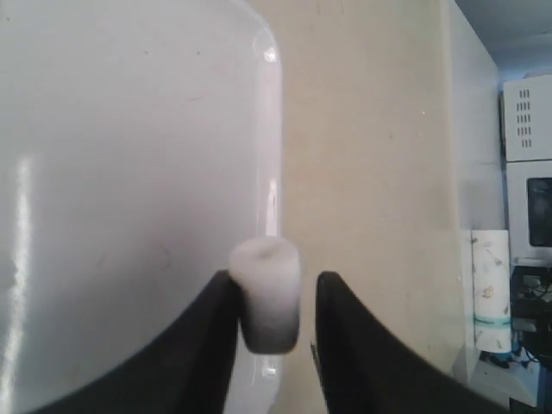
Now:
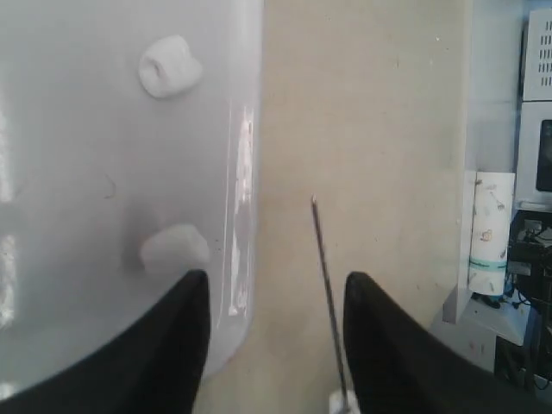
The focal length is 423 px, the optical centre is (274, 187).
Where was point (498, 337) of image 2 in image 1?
[510, 399]
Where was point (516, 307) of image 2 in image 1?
[525, 366]
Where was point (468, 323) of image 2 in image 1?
[479, 387]
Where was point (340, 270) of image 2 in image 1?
hidden
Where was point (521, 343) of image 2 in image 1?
[534, 404]
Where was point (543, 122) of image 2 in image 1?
[529, 180]
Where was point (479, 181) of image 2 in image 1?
[475, 239]
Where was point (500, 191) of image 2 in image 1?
[496, 248]
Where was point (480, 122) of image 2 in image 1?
[469, 183]
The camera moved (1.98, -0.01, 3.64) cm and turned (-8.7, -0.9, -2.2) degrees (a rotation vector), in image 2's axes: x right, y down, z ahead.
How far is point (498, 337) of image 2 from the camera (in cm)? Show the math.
Same point in image 1: (510, 399)
Lens distortion: small
Without the rotation = (510, 399) rotated by (8.7, 0.9, 2.2) degrees = (497, 333)
Disparity in y = 333 - 337 = -4 px, too small to triangulate
Estimated depth ≈ 147.8 cm
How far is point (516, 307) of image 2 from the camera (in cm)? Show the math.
Same point in image 1: (525, 366)
Lens distortion: small
Without the rotation = (525, 366) rotated by (8.7, 0.9, 2.2) degrees = (515, 305)
Disparity in y = 305 - 307 = -2 px, too small to triangulate
Estimated depth ≈ 154.1 cm
